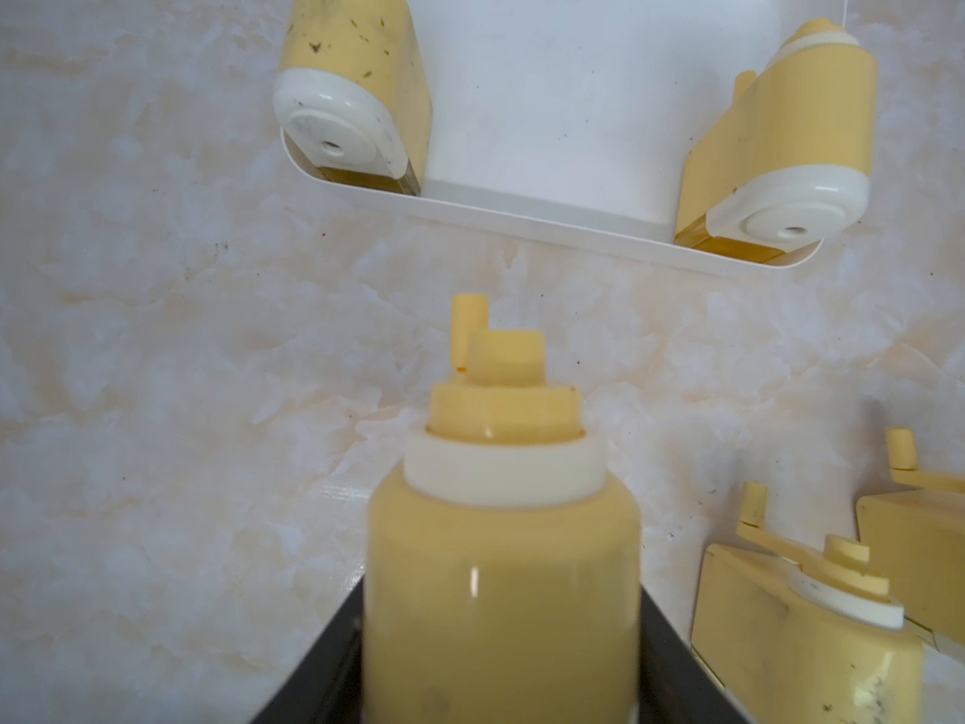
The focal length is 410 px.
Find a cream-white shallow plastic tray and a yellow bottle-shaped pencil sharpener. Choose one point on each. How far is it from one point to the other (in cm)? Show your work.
Cream-white shallow plastic tray: pixel (581, 91), depth ≈ 23.9 cm
Yellow bottle-shaped pencil sharpener: pixel (803, 641), depth ≈ 15.1 cm
Gap in the image plane ≈ 25.2 cm
Depth gap = 23.9 − 15.1 = 8.8 cm
Distance = √(gap in the image plane² + depth gap²) = √(25.2² + 8.8²) = 26.7 cm
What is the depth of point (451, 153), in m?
0.23
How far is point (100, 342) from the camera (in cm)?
22.2
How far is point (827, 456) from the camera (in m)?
0.23
